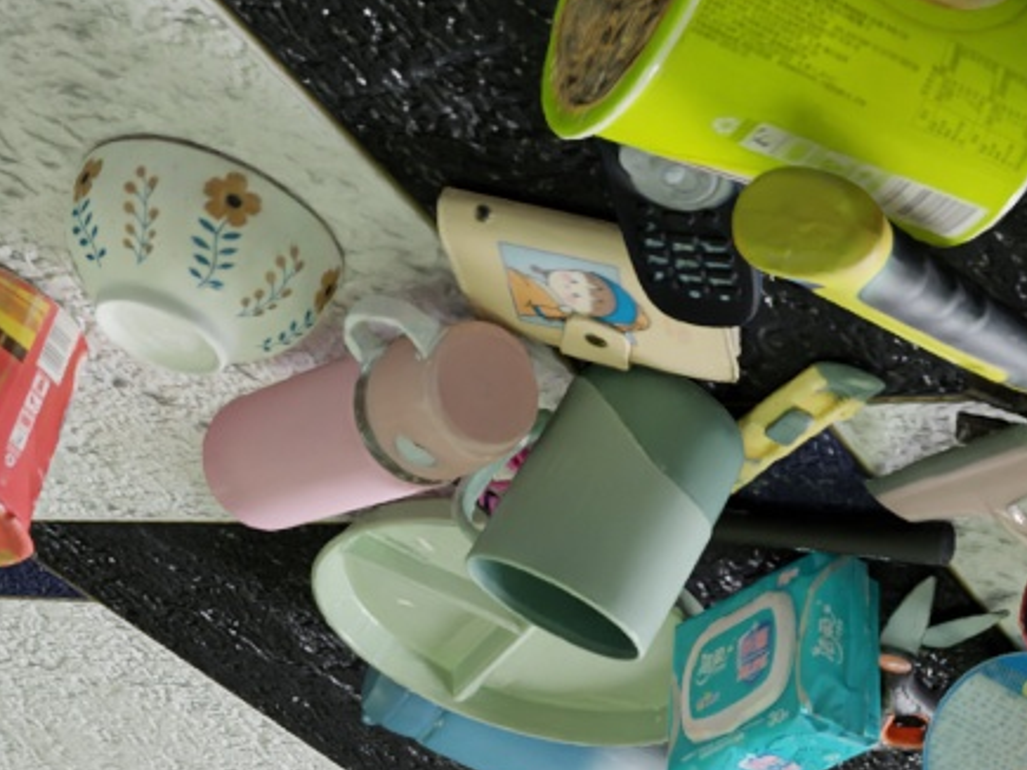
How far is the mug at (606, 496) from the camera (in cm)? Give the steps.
Opposite edges: (686, 379), (540, 628)
Actual size across the line of sight ≈ 12.1 cm
Size in pixels = √((686 - 540)² + (628 - 379)²) = 289 px
Focal length ≈ 2170 px
Depth = focal length × actual size / size in pixels = 2170 × 12.1 / 289 = 90.9 cm
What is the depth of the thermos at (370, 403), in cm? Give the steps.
Opposite edges: (202, 458), (535, 362)
Actual size across the line of sight ≈ 14.9 cm
Size in pixels = √((535 - 202)² + (458 - 362)²) = 347 px
Depth = focal length × actual size / size in pixels = 2170 × 14.9 / 347 = 93.2 cm
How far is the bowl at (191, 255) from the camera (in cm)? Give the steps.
Opposite edges: (72, 253), (343, 253)
Actual size across the line of sight ≈ 11.2 cm
Size in pixels = 343 - 72 = 271 px
Depth = focal length × actual size / size in pixels = 2170 × 11.2 / 271 = 89.7 cm
